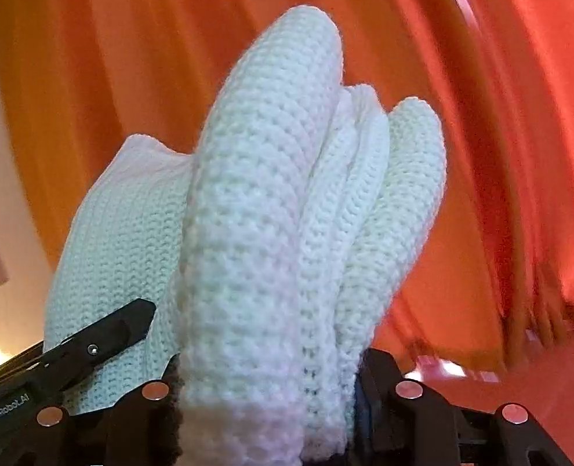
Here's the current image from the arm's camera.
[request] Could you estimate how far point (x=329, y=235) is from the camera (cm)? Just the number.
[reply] 10.0
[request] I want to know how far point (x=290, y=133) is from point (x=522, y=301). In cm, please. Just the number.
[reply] 68.3
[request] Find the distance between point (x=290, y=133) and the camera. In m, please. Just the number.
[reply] 0.084
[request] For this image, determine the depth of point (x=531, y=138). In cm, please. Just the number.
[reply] 49.3
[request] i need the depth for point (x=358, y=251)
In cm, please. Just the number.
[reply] 10.5
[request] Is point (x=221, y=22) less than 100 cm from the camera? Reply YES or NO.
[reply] YES
